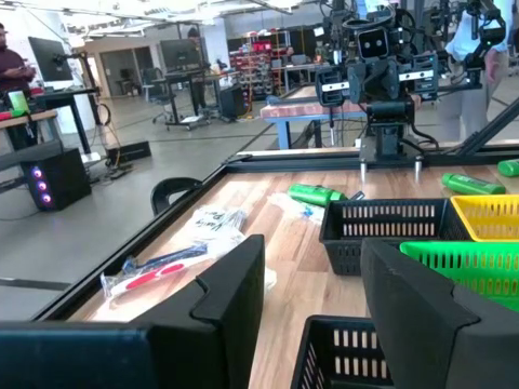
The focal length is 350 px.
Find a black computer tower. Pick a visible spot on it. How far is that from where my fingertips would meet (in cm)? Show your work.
Where the fingertips would meet: at (314, 260), depth ≈ 11.0 cm
Black computer tower: at (55, 173), depth ≈ 293.1 cm
Ahead = object depth − fingertip depth = 293.1 − 11.0 = 282.1 cm
Right of the fingertips ≈ -191.6 cm
Down from the fingertips ≈ -23.5 cm
Total distance = √(ahead² + right² + down²) = √(282.1² + (-191.6)² + (-23.5)²) = 341.8 cm
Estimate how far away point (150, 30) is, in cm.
436.4
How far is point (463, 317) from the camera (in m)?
0.061
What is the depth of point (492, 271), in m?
0.327
